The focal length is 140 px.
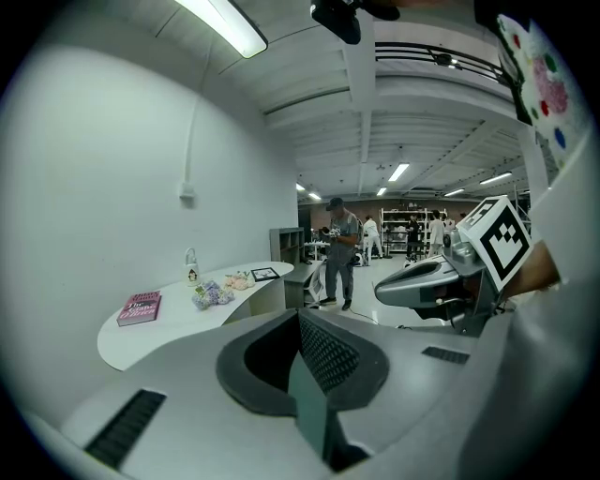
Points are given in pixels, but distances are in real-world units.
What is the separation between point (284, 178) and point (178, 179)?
1.528 meters

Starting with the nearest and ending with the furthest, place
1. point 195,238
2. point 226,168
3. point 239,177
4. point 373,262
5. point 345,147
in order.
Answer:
point 195,238
point 226,168
point 239,177
point 345,147
point 373,262

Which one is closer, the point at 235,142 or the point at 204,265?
the point at 204,265

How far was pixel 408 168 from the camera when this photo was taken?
112.22 inches

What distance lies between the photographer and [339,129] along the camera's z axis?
6.058 feet

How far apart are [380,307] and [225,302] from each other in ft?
7.577

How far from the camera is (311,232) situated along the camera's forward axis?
9.089ft

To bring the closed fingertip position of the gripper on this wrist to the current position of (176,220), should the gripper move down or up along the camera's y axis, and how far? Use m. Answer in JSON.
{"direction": "up", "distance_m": 0.175}

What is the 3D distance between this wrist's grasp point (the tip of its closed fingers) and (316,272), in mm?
1766

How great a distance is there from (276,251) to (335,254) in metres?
0.856

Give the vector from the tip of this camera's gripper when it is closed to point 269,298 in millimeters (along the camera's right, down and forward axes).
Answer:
(-192, 345, 807)

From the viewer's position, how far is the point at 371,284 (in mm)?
2772

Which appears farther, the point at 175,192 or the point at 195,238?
the point at 195,238

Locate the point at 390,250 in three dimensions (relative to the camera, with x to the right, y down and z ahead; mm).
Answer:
(3810, 412, 5071)

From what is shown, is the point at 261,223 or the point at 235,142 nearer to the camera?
the point at 235,142

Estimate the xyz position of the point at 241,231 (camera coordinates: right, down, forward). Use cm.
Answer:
(-50.3, -8.8, 124.1)

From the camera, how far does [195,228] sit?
0.829 meters

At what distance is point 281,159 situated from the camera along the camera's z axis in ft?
6.232

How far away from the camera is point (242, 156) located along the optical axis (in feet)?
3.908

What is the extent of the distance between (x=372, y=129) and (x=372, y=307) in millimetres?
2873

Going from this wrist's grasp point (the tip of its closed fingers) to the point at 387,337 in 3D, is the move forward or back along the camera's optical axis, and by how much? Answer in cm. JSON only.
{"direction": "back", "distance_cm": 5.9}

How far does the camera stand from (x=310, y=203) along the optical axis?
489.6 centimetres

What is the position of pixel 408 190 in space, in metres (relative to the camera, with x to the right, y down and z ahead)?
(3.887, -1.736, 3.981)

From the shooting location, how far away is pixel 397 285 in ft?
0.486

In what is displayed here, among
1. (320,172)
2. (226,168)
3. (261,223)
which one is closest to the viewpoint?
(226,168)

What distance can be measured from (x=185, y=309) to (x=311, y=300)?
1499 mm

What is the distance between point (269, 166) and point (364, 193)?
4.322 metres
